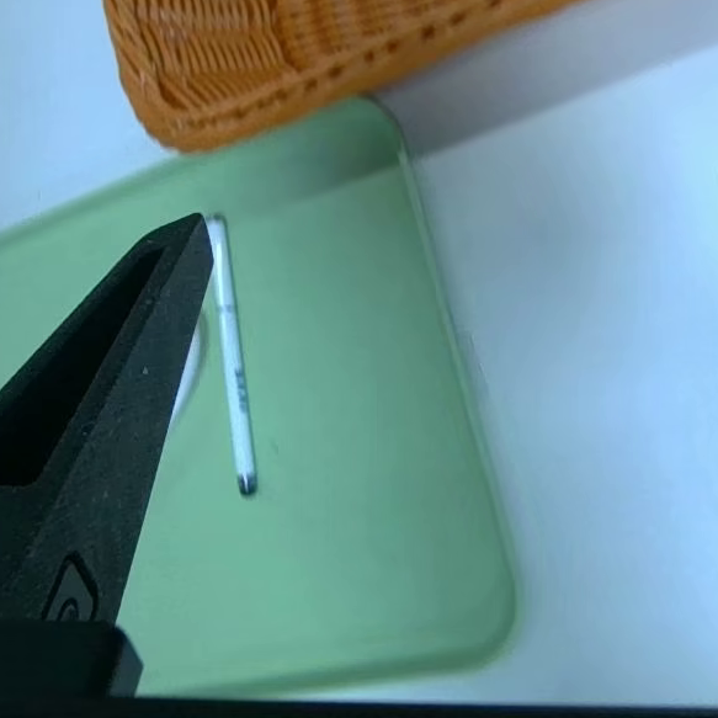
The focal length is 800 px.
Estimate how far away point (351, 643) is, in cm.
37.1
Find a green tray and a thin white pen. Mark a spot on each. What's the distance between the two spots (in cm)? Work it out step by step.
Green tray: pixel (329, 580), depth ≈ 37.7 cm
Thin white pen: pixel (230, 350), depth ≈ 39.4 cm
Gap across the image ≈ 11.9 cm
Depth gap = 39.4 − 37.7 = 1.7 cm
Straight-line distance = √(gap across the image² + depth gap²) = √(11.9² + 1.7²) = 12.0 cm
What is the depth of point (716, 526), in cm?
32.1
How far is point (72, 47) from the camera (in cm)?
45.1
